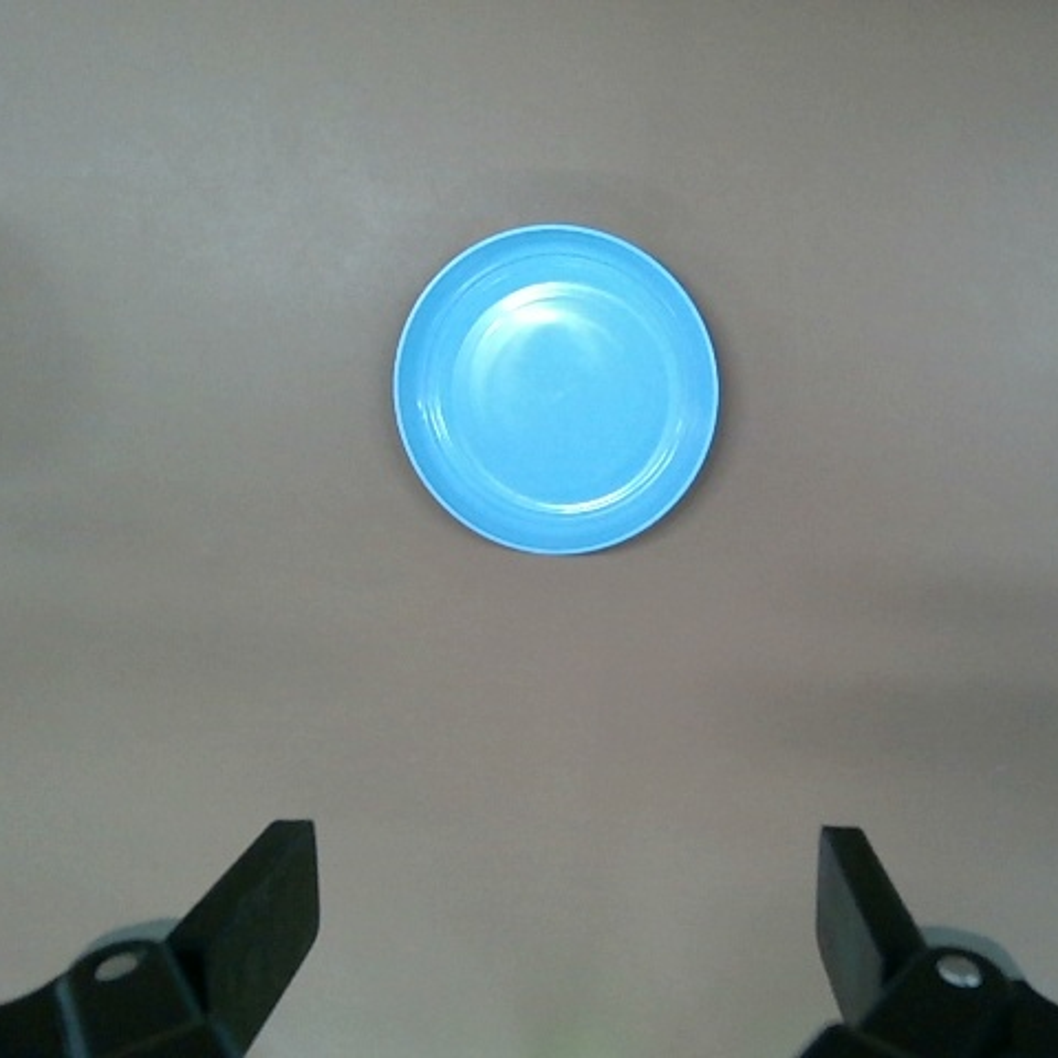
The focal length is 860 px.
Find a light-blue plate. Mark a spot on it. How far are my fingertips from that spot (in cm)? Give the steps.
Where the fingertips would meet: pixel (575, 843), depth: about 16.4 cm
Light-blue plate: pixel (554, 386), depth: about 53.6 cm
Ahead = object depth - fingertip depth = 53.6 - 16.4 = 37.2 cm
Right of the fingertips: about -3.8 cm
Down from the fingertips: about -15.1 cm
Straight-line distance = sqrt(ahead^2 + right^2 + down^2) = sqrt(37.2^2 + (-3.8)^2 + (-15.1)^2) = 40.3 cm
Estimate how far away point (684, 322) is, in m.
0.52
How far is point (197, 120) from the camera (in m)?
0.52
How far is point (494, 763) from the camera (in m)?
0.59
